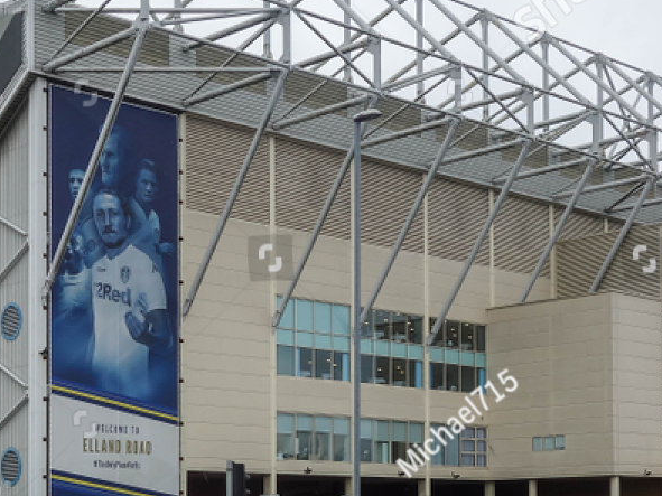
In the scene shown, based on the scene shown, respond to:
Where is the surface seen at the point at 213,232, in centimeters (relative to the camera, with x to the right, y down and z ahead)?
(-419, -56, 5260)

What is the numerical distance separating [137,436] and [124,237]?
22.0 feet

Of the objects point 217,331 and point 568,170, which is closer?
point 217,331

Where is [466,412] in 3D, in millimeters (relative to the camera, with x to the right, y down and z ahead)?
(5793, 7056, 63441)

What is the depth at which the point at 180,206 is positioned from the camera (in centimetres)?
5205

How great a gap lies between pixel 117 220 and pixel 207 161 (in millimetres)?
4956

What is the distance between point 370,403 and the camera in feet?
193

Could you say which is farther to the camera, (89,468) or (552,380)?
(552,380)

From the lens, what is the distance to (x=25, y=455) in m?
46.4

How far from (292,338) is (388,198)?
7.49 metres

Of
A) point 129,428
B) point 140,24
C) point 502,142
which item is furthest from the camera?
point 502,142

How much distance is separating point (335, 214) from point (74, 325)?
549 inches

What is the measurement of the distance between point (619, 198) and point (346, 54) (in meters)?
27.2

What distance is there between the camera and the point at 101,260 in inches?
1930

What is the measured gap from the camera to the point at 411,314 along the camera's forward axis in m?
61.0

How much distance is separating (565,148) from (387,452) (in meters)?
14.3

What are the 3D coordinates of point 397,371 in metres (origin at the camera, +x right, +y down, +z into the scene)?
(2.70, 5.05, 60.63)

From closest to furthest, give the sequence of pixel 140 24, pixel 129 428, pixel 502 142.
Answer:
pixel 140 24 < pixel 129 428 < pixel 502 142

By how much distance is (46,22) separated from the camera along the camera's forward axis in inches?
1875

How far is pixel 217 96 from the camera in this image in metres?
51.0

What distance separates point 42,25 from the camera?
4739 centimetres

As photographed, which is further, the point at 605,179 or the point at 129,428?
the point at 605,179

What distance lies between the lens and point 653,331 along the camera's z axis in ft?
208
